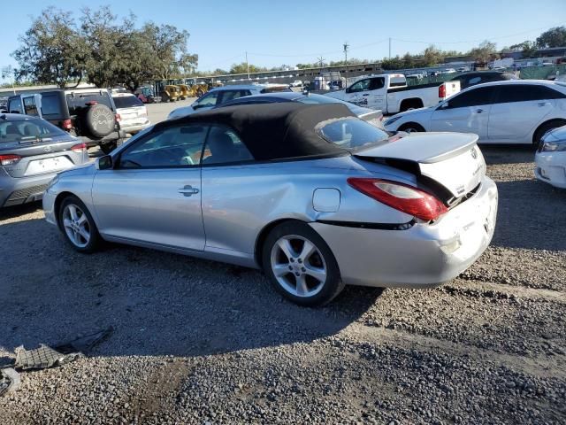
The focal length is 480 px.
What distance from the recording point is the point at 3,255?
5.63 meters

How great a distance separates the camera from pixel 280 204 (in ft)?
11.6

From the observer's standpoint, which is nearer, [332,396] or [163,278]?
[332,396]

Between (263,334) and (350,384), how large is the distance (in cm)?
85

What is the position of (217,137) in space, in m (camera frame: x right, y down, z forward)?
(-0.56, -0.64, 4.12)

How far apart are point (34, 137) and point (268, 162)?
17.3ft

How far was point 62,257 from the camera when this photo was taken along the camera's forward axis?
5391 millimetres

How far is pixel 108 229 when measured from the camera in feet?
16.4

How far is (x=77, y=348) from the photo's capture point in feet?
11.3

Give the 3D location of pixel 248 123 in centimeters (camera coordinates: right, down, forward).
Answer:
(-28, -74, 397)

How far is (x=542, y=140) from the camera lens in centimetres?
660

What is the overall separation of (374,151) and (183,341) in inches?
77.7

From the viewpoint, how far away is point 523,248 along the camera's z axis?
15.1 feet

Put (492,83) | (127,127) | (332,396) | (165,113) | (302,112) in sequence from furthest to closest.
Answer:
(165,113) > (127,127) > (492,83) > (302,112) > (332,396)

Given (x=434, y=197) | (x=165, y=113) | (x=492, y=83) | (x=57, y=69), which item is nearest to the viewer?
(x=434, y=197)

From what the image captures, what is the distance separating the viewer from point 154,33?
196 feet

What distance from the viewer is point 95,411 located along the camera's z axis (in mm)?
2779

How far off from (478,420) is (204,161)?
283 centimetres

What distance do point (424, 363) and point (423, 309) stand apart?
2.38ft

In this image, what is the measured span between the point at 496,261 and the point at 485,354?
1.61 metres

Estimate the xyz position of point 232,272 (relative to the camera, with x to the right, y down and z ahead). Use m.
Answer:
(-0.48, 0.57, 4.55)

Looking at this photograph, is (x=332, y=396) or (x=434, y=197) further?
(x=434, y=197)

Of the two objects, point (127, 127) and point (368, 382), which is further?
point (127, 127)
